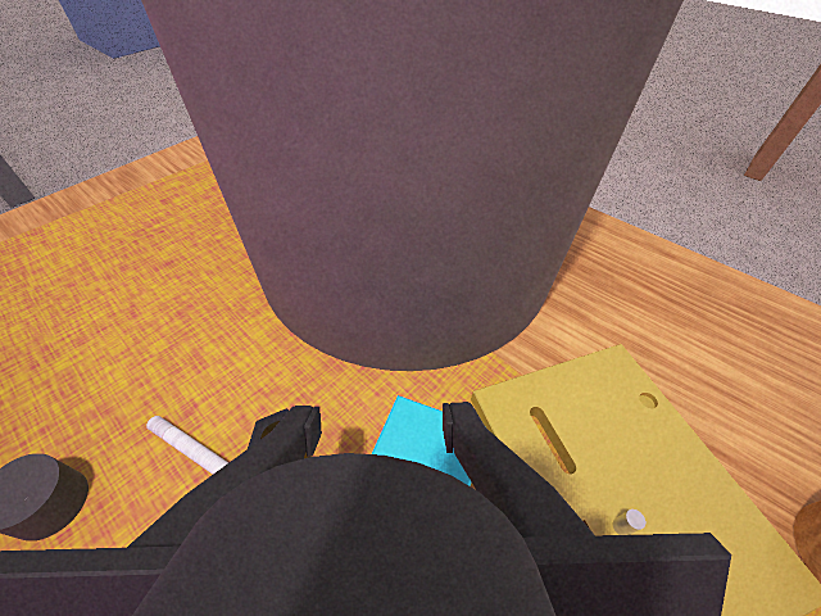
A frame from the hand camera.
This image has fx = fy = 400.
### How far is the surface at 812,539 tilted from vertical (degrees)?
0

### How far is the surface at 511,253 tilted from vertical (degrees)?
1

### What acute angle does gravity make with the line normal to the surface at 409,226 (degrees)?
89

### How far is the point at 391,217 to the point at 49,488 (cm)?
18

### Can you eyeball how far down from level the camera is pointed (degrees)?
50

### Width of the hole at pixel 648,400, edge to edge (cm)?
1

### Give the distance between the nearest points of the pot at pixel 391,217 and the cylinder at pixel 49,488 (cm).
12

